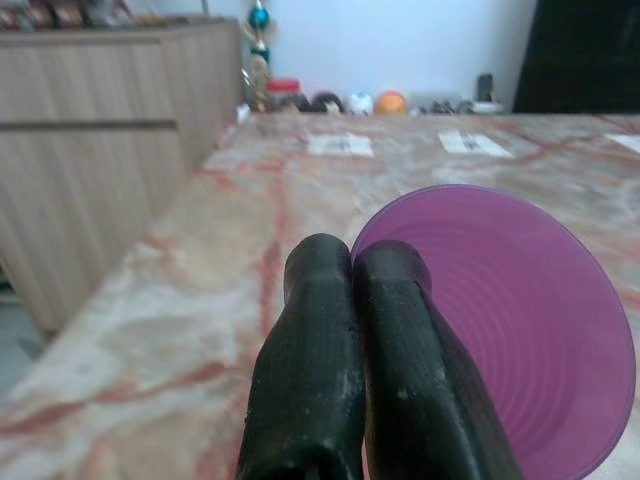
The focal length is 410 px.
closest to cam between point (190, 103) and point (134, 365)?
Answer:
Point (134, 365)
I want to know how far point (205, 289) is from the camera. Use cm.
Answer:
33cm
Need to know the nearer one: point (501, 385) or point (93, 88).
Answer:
Point (501, 385)
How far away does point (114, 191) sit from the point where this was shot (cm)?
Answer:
94cm
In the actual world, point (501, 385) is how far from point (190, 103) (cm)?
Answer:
92cm
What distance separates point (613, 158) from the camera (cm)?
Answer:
61cm
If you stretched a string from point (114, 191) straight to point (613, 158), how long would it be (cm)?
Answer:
99cm
